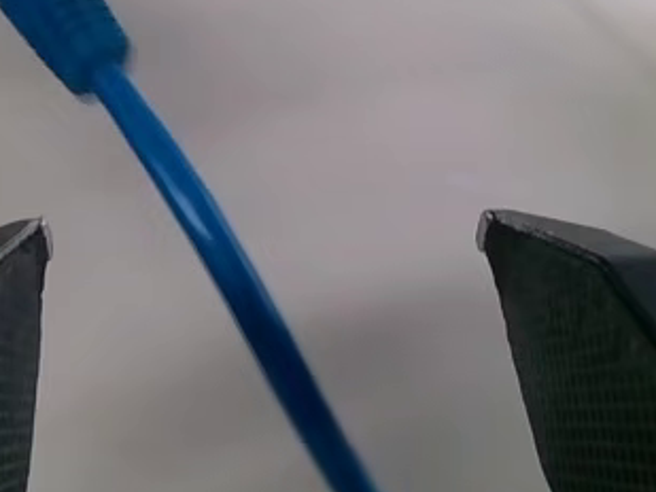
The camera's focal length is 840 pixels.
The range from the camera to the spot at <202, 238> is nine centimetres.
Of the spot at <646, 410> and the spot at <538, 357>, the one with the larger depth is the spot at <538, 357>.
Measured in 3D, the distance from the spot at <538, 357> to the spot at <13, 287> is six centimetres.
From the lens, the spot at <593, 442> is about eight centimetres away.
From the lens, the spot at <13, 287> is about eight centimetres away.
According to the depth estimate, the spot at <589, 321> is eight centimetres from the camera.
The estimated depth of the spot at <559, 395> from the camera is nine centimetres.
